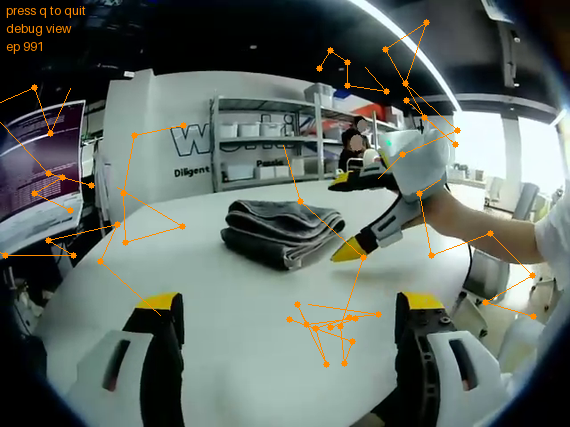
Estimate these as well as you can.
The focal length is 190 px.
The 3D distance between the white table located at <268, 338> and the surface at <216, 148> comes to 2.22 meters.
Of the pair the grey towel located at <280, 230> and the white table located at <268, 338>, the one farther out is the grey towel.
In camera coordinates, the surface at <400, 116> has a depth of 4.27 meters.
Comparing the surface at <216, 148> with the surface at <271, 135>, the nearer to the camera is the surface at <216, 148>.
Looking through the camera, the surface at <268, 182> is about 2.65 meters away.
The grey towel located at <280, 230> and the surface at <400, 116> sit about 5.89 meters from each other.
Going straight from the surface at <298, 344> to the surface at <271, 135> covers 2.71 meters.
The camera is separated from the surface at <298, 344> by 0.14 meters.
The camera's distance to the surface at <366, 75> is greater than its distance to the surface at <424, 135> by 2.73 meters.
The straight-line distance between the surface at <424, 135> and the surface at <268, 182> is 2.58 meters.
